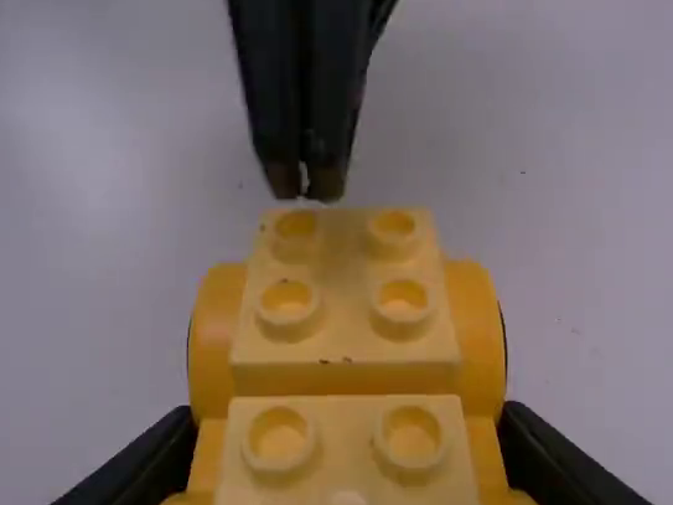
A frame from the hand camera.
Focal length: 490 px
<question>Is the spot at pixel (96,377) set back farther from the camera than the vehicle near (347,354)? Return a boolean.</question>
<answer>true</answer>
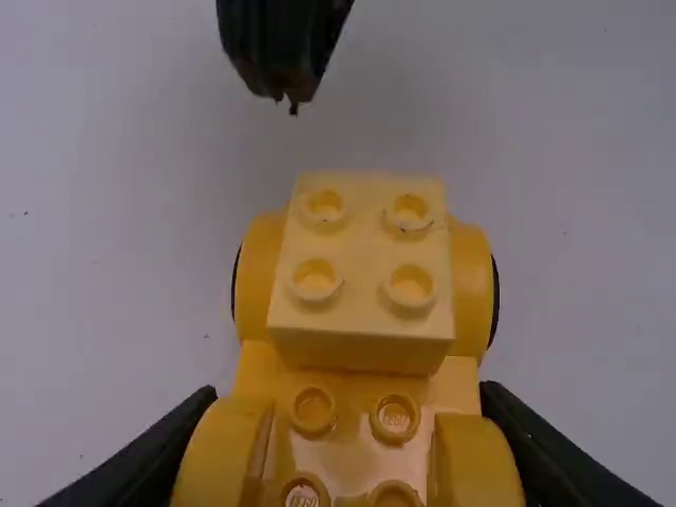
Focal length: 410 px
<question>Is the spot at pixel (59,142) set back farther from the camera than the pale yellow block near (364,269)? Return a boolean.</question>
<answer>true</answer>
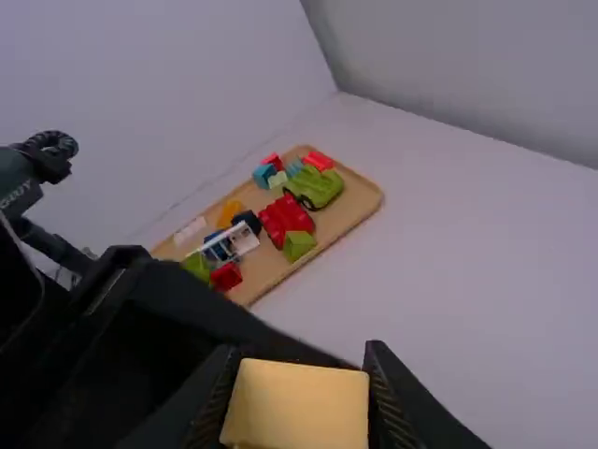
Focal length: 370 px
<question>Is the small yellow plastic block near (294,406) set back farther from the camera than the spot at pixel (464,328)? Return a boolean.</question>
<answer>false</answer>
